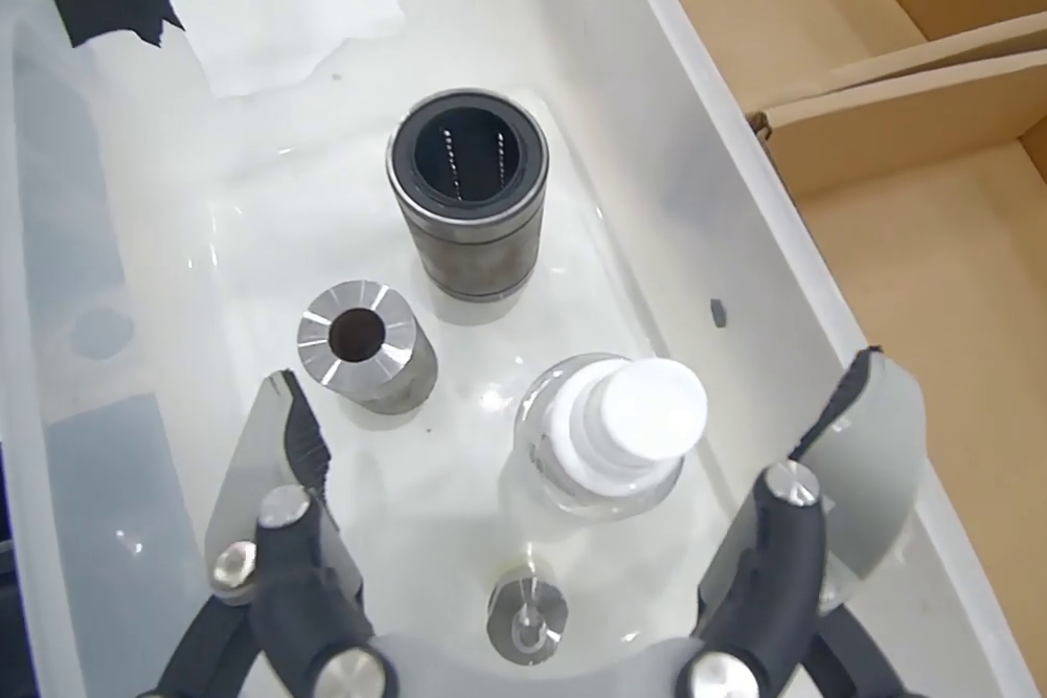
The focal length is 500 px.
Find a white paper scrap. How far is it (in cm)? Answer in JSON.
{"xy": [273, 29], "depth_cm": 17.9}
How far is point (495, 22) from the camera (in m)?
0.214
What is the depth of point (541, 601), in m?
0.152
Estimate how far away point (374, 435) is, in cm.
20.4
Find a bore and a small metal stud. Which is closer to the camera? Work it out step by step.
Bore: at (362, 342), depth ≈ 17.1 cm
Small metal stud: at (527, 615), depth ≈ 14.9 cm
Depths: 14.9 < 17.1
Closer: small metal stud
